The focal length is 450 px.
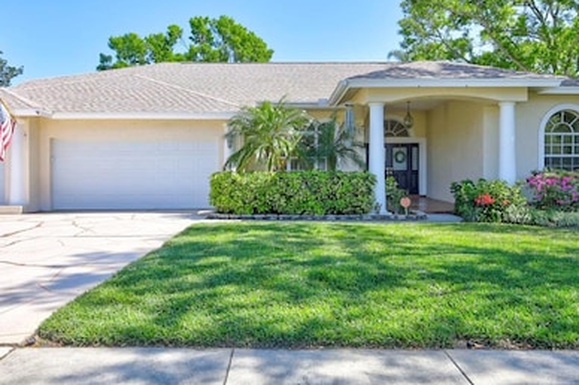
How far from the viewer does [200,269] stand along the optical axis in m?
5.55

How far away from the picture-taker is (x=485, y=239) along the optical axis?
7.95 metres

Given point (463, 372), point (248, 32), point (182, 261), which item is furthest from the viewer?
point (248, 32)

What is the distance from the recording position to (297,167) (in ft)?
44.9

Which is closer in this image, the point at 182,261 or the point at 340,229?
the point at 182,261

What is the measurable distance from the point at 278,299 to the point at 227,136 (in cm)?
878

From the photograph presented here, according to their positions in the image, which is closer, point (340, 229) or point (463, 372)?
point (463, 372)

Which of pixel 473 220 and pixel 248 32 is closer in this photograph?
pixel 473 220

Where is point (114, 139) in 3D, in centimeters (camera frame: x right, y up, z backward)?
(-543, 165, -1359)

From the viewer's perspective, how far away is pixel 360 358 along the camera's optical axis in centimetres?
330

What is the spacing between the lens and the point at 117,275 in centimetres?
539

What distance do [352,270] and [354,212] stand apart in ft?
19.6

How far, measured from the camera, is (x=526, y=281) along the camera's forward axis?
16.8 feet

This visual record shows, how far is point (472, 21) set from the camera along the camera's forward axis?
22.1m

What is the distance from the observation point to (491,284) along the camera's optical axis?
4982 mm

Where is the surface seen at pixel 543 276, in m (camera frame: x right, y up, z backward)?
(2.96, -0.97, -5.35)

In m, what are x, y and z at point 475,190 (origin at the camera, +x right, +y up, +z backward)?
(4.61, 0.07, -11.27)

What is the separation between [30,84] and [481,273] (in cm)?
1685

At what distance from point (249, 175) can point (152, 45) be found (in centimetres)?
2738

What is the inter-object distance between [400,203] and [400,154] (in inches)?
266

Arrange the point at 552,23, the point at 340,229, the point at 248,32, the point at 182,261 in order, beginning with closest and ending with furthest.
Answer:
1. the point at 182,261
2. the point at 340,229
3. the point at 552,23
4. the point at 248,32

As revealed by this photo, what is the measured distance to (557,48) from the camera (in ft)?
67.7

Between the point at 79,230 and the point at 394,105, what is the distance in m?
11.4
